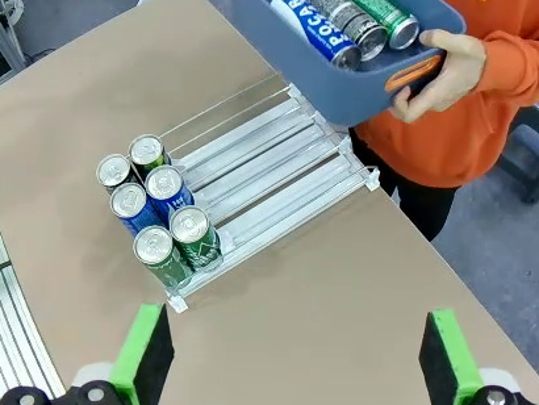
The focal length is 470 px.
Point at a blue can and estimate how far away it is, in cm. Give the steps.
Position in the image: (133, 208)
Opposite edges: (119, 218), (148, 201)
Size in pixels = sqrt((148 - 119)**2 + (218 - 201)**2) = 34 px
Real size ~ 4.5 cm
Distance = focal length * real size / size in pixels = 470 * 4.5 / 34 = 62.2 cm
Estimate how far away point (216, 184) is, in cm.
77.0
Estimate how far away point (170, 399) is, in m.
0.624
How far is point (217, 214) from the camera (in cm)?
74.6
